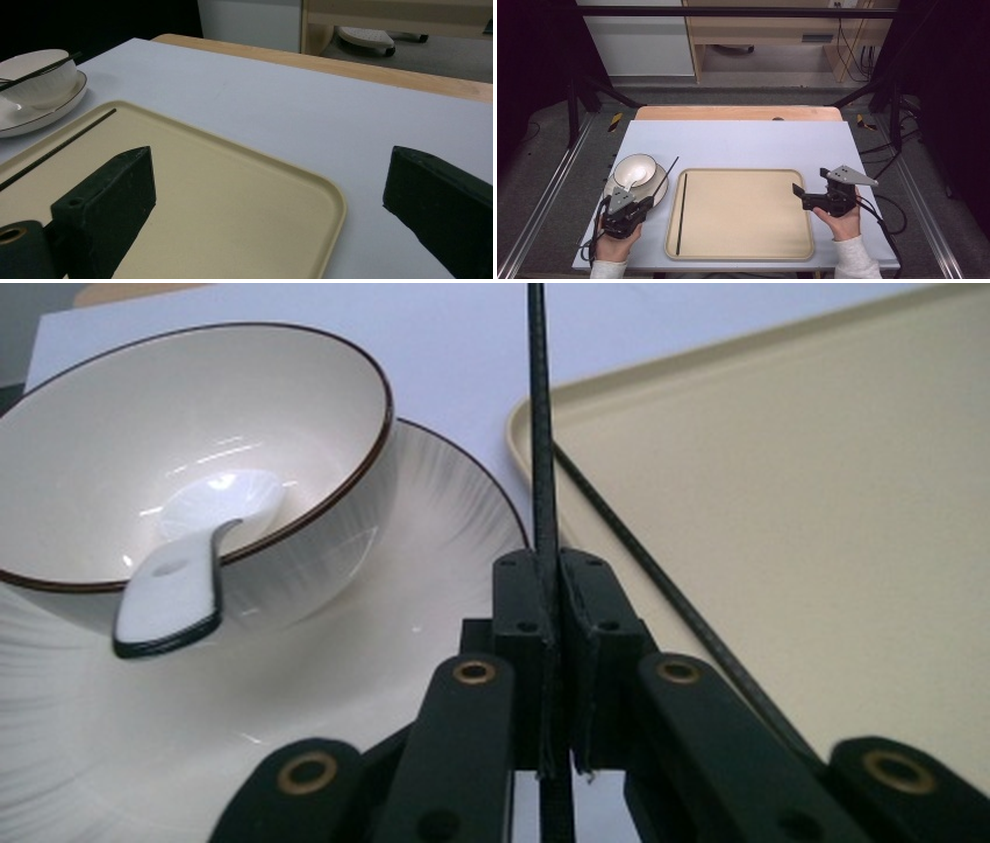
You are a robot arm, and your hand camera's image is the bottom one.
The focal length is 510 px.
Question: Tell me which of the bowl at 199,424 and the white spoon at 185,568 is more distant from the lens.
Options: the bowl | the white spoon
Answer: the bowl

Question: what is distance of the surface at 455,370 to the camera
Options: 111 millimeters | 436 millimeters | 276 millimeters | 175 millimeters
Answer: 276 millimeters

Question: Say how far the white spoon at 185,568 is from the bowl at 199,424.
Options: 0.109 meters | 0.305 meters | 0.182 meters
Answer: 0.109 meters

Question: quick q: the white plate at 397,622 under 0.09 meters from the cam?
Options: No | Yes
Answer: No

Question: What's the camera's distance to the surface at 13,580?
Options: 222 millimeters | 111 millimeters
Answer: 111 millimeters

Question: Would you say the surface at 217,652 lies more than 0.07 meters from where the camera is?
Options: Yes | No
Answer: Yes

